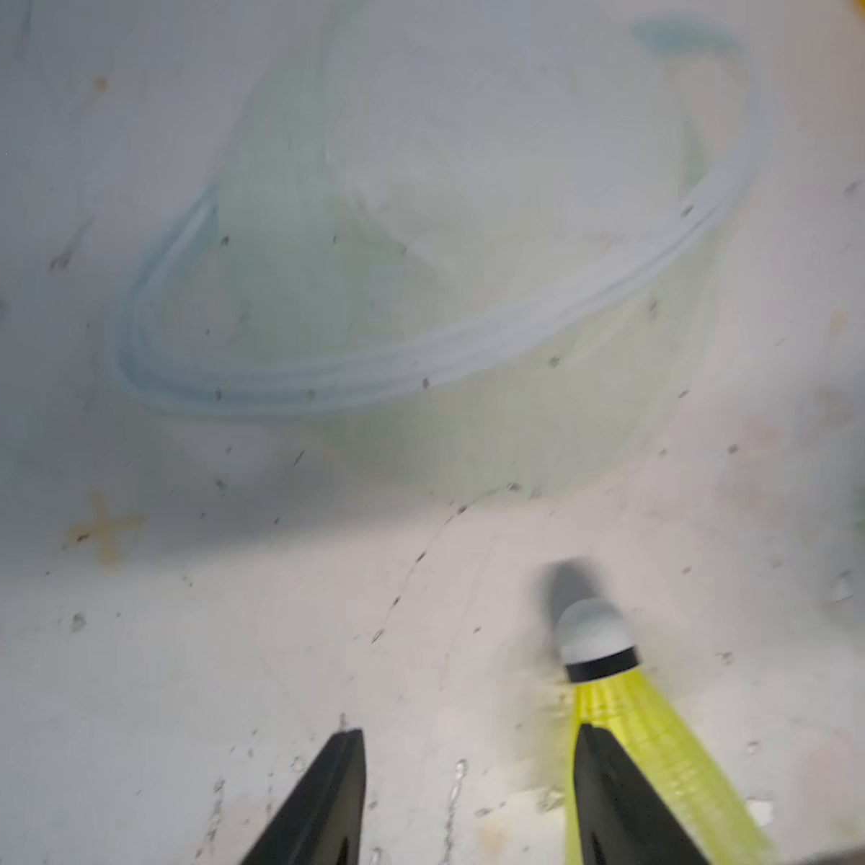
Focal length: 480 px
<question>If the shuttlecock near (621, 704) were slid straight up to the top edge of the photo, would it still be in the right half?</question>
<answer>Yes.</answer>
<question>To remove the shuttlecock near (621, 704) from the shot by discarding one half, right or left, which half goes?</question>
<answer>Right.</answer>
